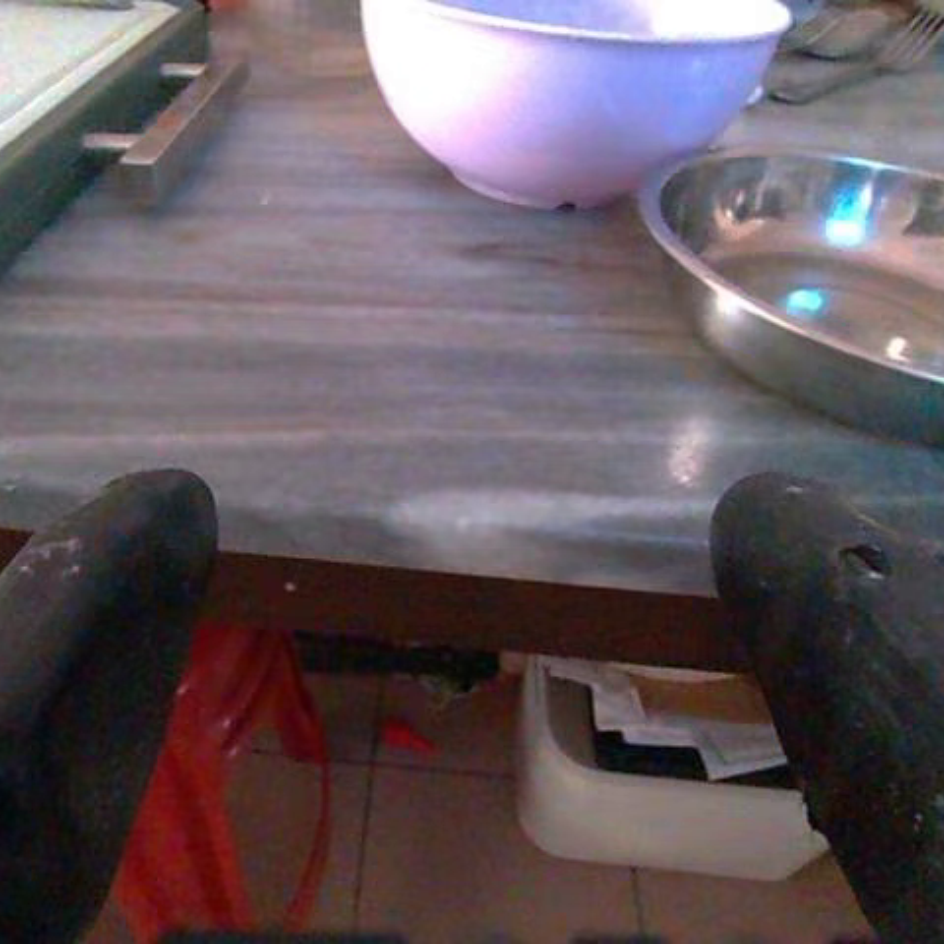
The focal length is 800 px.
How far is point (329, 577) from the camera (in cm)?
17.3
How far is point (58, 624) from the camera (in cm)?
6.5
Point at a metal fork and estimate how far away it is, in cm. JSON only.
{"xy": [901, 54], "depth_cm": 47.9}
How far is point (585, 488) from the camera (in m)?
0.171
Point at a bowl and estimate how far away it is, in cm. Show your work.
Position in the image: (551, 103)
Edges: (388, 104), (744, 104)
Apparent span = 744 − 388 = 356 px
Real span ≈ 10.9 cm
Distance from the camera = focal length × real span ÷ apparent span = 800 × 10.9 ÷ 356 = 24.5 cm
